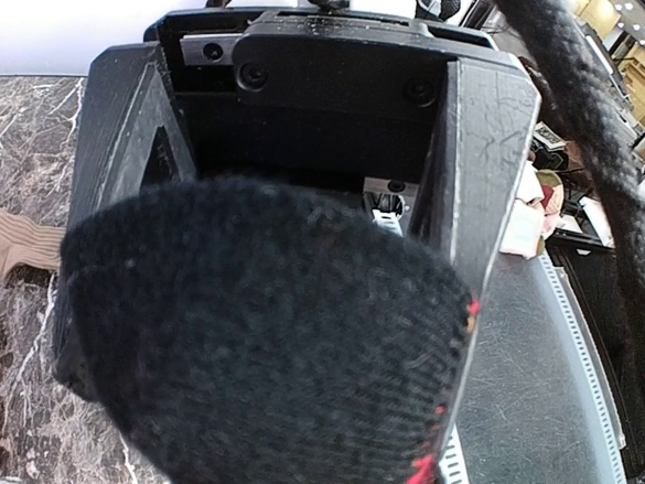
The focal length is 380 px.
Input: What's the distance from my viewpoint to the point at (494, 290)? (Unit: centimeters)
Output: 56.0 centimeters from the camera.
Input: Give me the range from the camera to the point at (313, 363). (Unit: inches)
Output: It's 1.8 inches away.
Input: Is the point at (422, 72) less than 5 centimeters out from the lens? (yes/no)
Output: No.
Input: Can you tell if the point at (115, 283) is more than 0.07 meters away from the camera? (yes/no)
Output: No.
